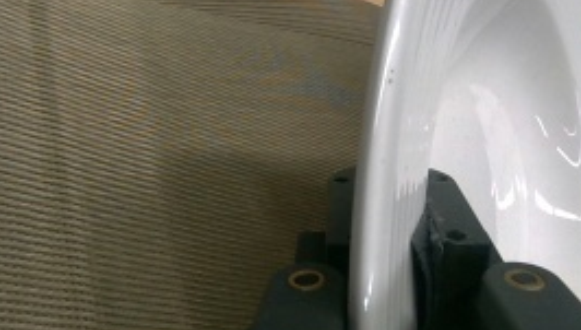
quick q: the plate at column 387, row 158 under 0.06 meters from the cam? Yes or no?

no

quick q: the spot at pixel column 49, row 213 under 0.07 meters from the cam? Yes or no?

no

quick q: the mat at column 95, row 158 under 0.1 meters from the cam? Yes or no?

no

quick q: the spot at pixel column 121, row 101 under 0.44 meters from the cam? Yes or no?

yes

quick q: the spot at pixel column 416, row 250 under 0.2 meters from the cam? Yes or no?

yes

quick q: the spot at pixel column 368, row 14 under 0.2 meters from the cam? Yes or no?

no

